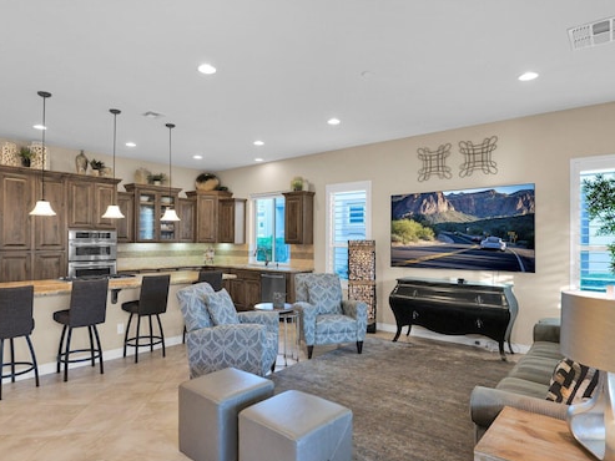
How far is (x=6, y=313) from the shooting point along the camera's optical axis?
11.3 feet

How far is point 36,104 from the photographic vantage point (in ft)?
14.5

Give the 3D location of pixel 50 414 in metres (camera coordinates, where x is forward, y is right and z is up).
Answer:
(3.15, -2.09, -1.50)

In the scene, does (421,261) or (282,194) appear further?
(282,194)

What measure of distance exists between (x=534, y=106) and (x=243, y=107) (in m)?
3.33

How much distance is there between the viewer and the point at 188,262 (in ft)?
27.5

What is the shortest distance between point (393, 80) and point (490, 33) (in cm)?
100

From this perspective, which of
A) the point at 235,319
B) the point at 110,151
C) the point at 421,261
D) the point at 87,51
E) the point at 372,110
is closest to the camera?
the point at 87,51

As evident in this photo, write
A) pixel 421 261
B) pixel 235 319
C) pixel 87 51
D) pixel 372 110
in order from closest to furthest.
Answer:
pixel 87 51 < pixel 235 319 < pixel 372 110 < pixel 421 261

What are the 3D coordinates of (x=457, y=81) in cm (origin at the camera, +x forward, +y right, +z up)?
(381, 144, 143)

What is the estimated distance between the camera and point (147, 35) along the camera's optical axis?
2.98 m

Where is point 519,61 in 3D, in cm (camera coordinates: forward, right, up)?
(339, 181, 144)

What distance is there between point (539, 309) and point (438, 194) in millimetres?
1920

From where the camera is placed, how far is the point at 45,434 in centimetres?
283

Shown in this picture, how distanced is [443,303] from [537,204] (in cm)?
164

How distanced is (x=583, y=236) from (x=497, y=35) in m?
2.75

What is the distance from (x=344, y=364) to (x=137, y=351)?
2406mm

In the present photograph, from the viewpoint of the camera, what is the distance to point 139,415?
123 inches

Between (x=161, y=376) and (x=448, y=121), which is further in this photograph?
(x=448, y=121)

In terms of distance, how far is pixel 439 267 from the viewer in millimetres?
5543

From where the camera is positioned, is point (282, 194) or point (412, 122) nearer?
point (412, 122)

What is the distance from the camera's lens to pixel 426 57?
3.33 metres

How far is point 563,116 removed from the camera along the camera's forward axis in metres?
4.62
